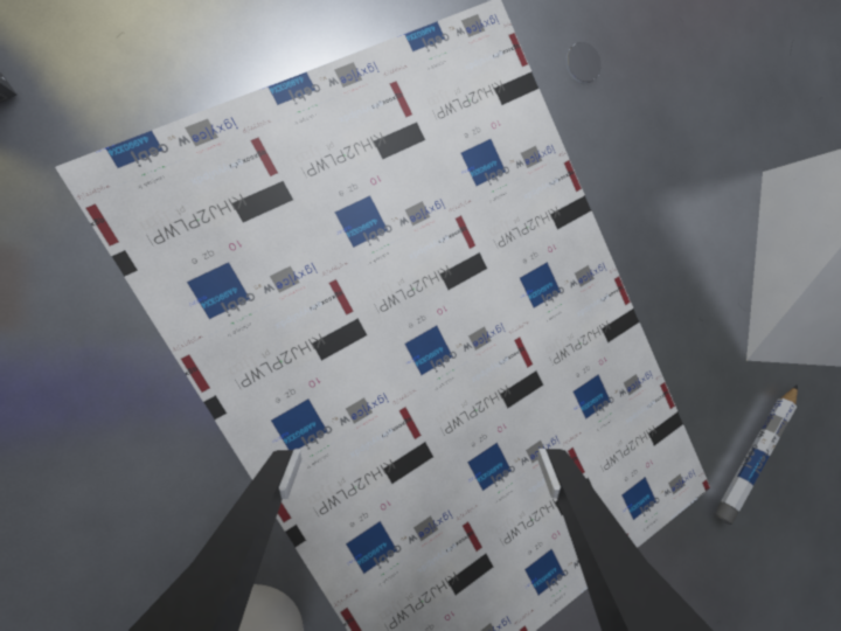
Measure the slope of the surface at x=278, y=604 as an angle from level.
83 degrees
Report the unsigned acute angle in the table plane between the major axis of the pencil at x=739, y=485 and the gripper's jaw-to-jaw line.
53 degrees
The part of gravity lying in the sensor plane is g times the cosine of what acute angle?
75 degrees
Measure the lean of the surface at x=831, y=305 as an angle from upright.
57 degrees
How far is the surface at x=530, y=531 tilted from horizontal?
0 degrees
